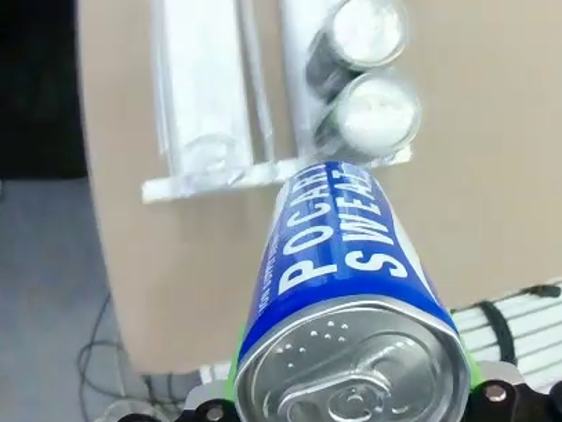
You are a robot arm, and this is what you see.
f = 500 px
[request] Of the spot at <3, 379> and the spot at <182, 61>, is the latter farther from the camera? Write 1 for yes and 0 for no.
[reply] 0
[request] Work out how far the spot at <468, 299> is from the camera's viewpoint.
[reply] ~47.1 cm.
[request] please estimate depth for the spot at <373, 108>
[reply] ~31.2 cm.
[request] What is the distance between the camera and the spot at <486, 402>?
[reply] ~9.6 cm.
